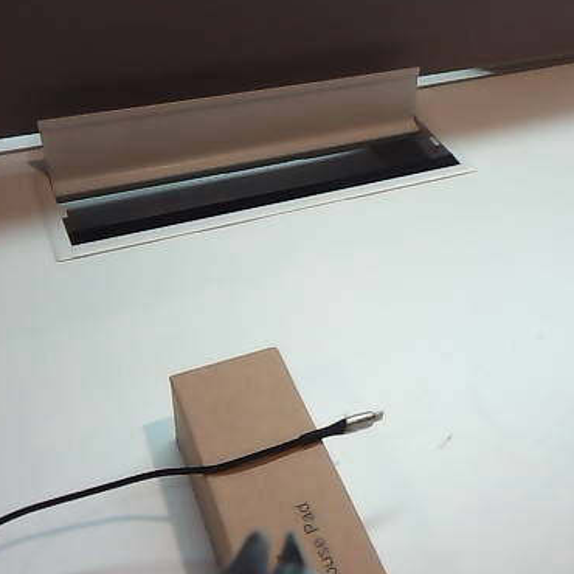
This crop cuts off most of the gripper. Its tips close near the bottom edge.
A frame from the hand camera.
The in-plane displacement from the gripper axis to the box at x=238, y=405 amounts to 0.052 m left and 0.174 m down.
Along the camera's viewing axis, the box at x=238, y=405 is 0.395 m out.
